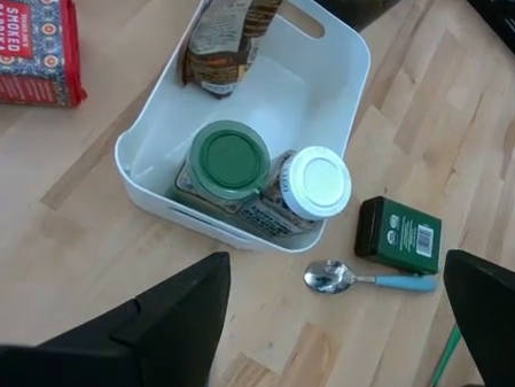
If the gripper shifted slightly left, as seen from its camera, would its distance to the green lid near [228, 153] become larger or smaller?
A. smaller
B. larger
A. smaller
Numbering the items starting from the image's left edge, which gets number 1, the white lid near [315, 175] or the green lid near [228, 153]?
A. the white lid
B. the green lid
B. the green lid
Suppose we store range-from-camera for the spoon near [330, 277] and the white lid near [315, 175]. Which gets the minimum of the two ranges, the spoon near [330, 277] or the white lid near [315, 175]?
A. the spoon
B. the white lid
B. the white lid
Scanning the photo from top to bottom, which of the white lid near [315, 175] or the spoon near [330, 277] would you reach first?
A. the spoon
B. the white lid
B. the white lid
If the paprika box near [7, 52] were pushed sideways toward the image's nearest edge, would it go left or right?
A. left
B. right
A. left
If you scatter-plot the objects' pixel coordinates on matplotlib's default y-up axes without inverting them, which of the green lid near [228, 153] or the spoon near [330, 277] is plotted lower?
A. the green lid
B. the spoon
A. the green lid
